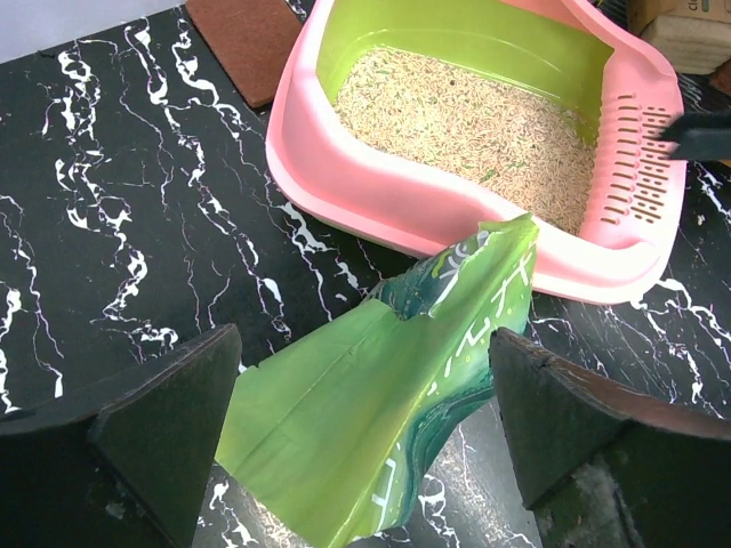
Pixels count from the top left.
Q1. Depth order question: does the green bag at x=377, y=400 come after the spot at pixel x=72, y=204 going away from the camera?
A1. No.

Q2. Estimate how far from the lens the box at x=343, y=183 is. In metres, please. Digits only.
A2. 0.331

Q3. Has the brown mat at x=246, y=34 got more than 0.7 m of space between it and the camera?
A3. No.

Q4. camera to the spot at pixel x=600, y=268 distance pls
In metres, please. Digits only.
A4. 0.349

Q5. From the camera's point of view, how much farther is the spot at pixel x=307, y=329 than the spot at pixel x=647, y=517? In metres, please. Digits only.
A5. 0.345

Q6. Along the optical axis, what's the offset from the spot at pixel x=669, y=528 to the spot at pixel x=447, y=480? In metres, please. Digits only.
A6. 0.326

